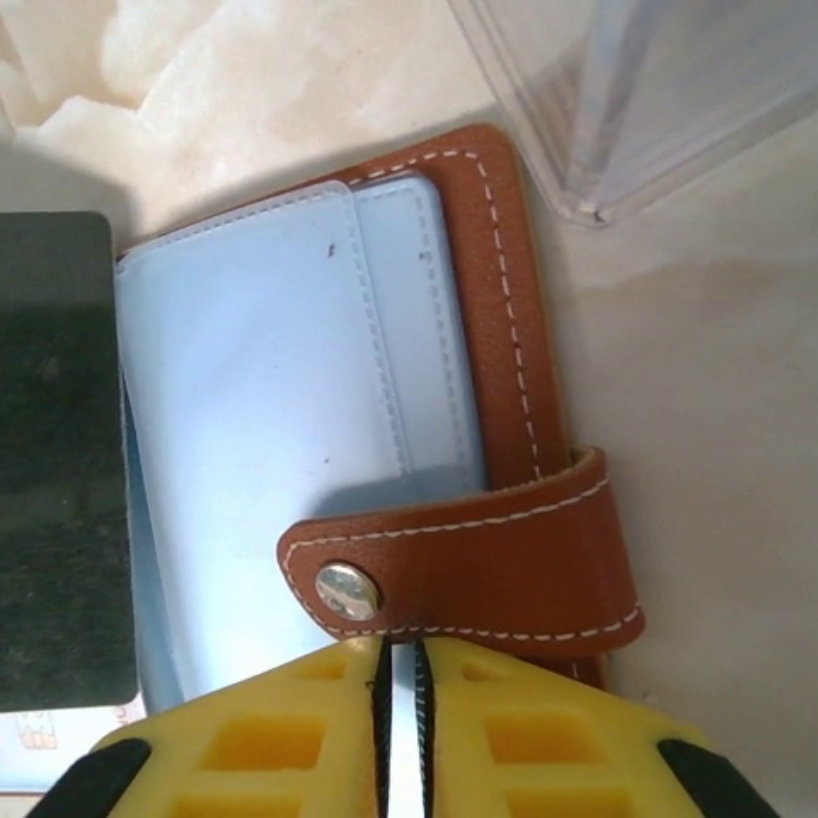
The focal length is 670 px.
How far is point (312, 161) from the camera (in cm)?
9.6
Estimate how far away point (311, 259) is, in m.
0.088
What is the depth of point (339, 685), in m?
0.075
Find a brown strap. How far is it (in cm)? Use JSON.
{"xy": [498, 570], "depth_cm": 7.9}
